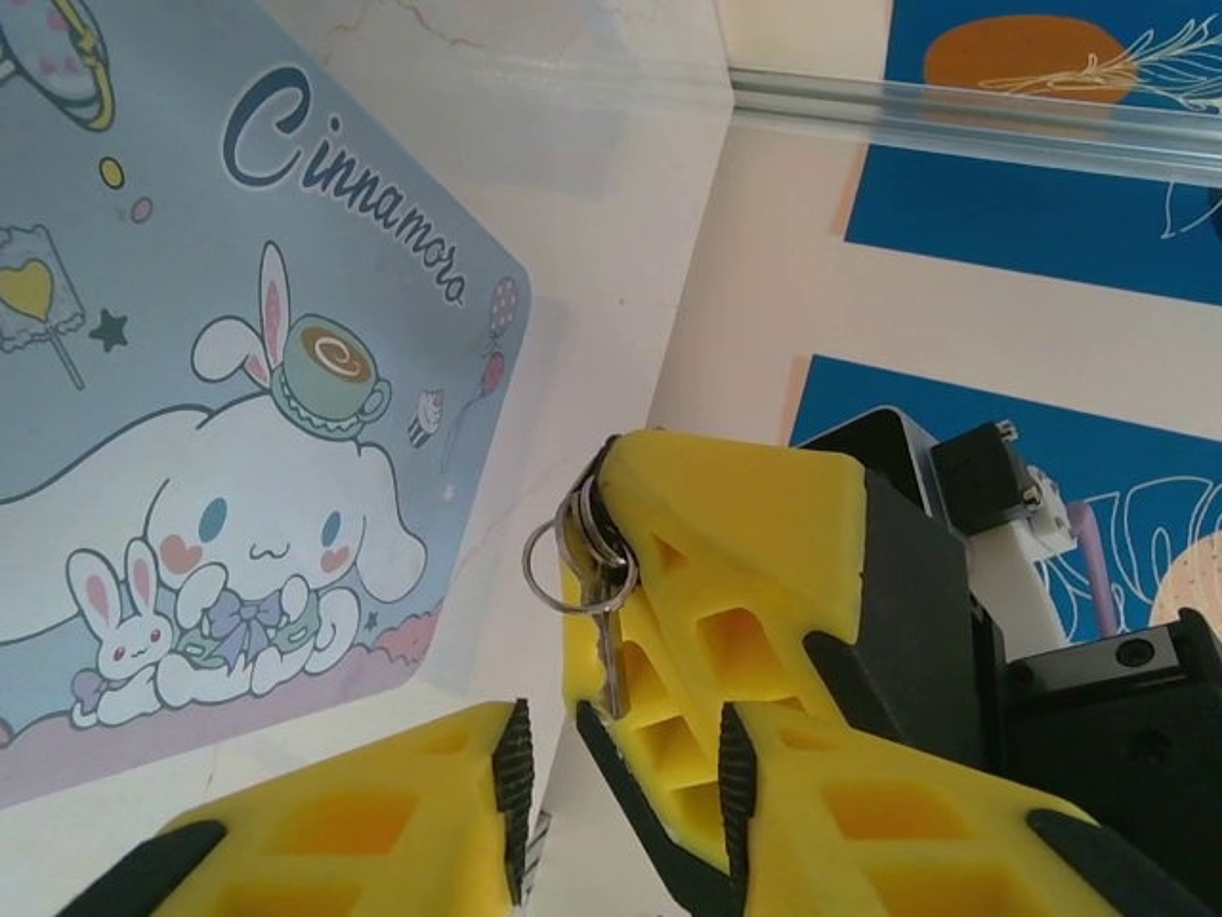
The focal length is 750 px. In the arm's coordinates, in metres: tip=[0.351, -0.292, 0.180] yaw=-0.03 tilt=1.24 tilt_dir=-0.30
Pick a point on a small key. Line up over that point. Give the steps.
Small key: pixel (610, 663)
Going straight down, the gripper lands at: (105, 562)
Offset right in the picture ≈ 0.013 m
Offset up in the picture ≈ -0.009 m
Picture right, in the arm's axes = (cos(yaw), sin(yaw)) = (cos(-0.03), sin(-0.03)) = (1.000, -0.030)
Picture up, in the arm's axes = (-sin(yaw), cos(yaw)) = (0.030, 1.000)
Move = offset right × picture right + offset up × picture up = 0.013 × (1.000, -0.030) + (-0.009) × (0.030, 1.000) = (0.013, -0.009) m
Goal = tip + move = (0.351, -0.292) + (0.013, -0.009) = (0.364, -0.301) m
Distance to move = √(0.013² + (-0.009)²) = 0.016 m
Lined up before moving (within 0.02 m)? 0.016 < 0.02, so yes
